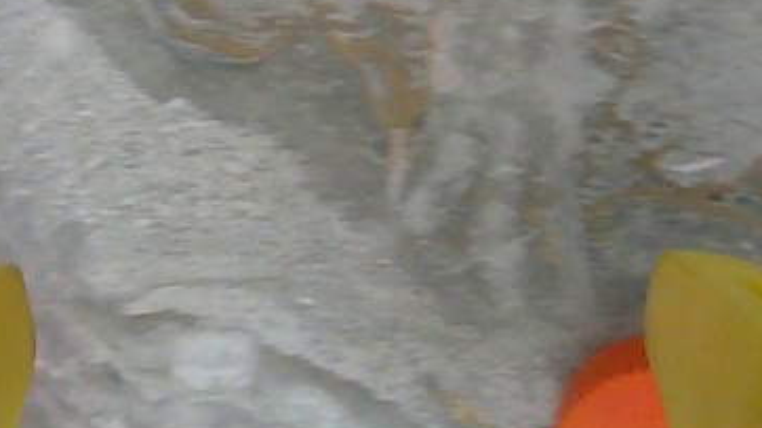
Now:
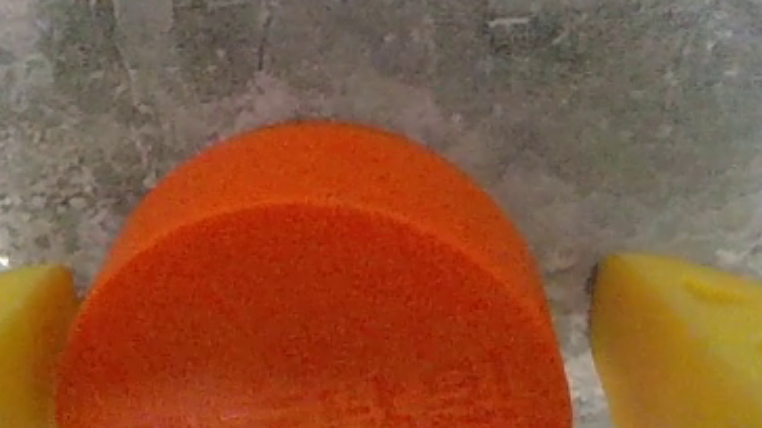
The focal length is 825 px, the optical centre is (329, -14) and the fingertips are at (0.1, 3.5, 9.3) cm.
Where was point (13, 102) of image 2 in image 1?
[502, 315]
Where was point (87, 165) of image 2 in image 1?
[541, 352]
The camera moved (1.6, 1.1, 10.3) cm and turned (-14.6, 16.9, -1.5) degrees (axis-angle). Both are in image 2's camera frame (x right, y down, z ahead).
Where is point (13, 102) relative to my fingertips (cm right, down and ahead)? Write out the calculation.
Match in image 1: (502, 315)
Lens distortion: small
With the camera's turn undone = (502, 315) rotated by (14.6, -16.9, 1.5) degrees = (246, 86)
Shift in x = 246 − 13 = 233 px
Pixels from centre = 246 − 329 = -83 px
Depth = (focal length × move right − pixels from centre × move ahead) ÷ shift = (825 × 1.6 − (-83) × 10.3) ÷ 233 = (1320 − (-854.9)) ÷ 233 = 2174.9 ÷ 233 = 9.3 cm
Right of the camera = (x − centre x) × depth ÷ focal length = (13 − 329) × 9.3 ÷ 825 = -3.6 cm
Down from the camera = (y − centre y) × depth ÷ focal length = (102 − (-14)) × 9.3 ÷ 825 = 1.3 cm
Offset = (right, down, depth) − fingertips = (-3.6, 1.3, 9.3) − (0.1, 3.5, 9.3) = (-3.7, -2.2, 0.0) cm
Between the fingers? no
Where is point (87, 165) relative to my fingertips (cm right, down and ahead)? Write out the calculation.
Match in image 1: (541, 352)
Lens distortion: small
With the camera's turn undone = (541, 352) rotated by (14.6, -16.9, 1.5) degrees = (280, 116)
Shift in x = 280 − 87 = 193 px
Pixels from centre = 280 − 329 = -49 px
Depth = (focal length × move right − pixels from centre × move ahead) ÷ shift = (825 × 1.6 − (-49) × 10.3) ÷ 193 = (1320 − (-504.7)) ÷ 193 = 1824.7 ÷ 193 = 9.5 cm
Right of the camera = (x − centre x) × depth ÷ focal length = (87 − 329) × 9.5 ÷ 825 = -2.8 cm
Down from the camera = (y − centre y) × depth ÷ focal length = (165 − (-14)) × 9.5 ÷ 825 = 2.1 cm
Offset = (right, down, depth) − fingertips = (-2.8, 2.1, 9.5) − (0.1, 3.5, 9.3) = (-2.9, -1.4, 0.2) cm
Between the fingers? maybe
